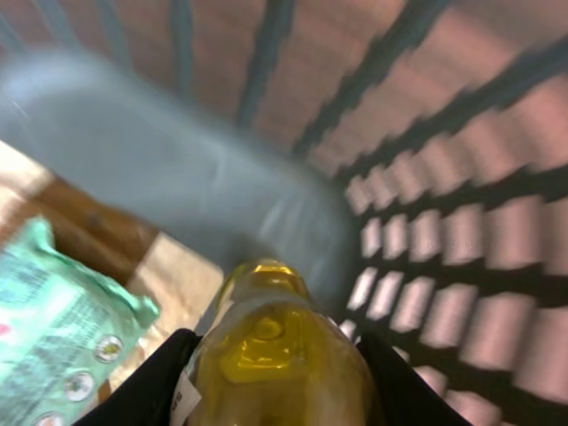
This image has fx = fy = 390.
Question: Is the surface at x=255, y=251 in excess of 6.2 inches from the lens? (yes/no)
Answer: Yes.

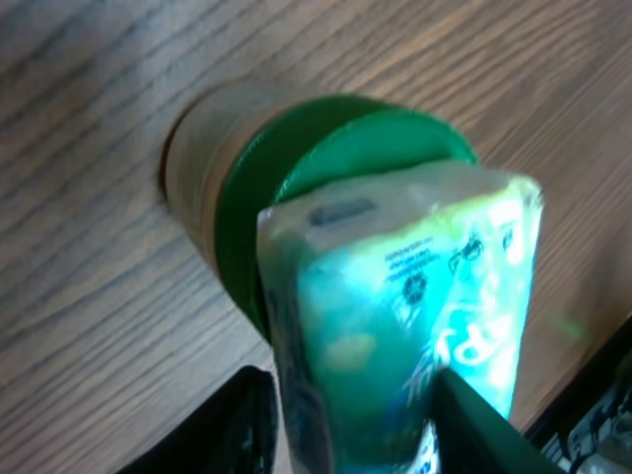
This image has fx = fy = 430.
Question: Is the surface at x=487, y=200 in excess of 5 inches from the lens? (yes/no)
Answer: No.

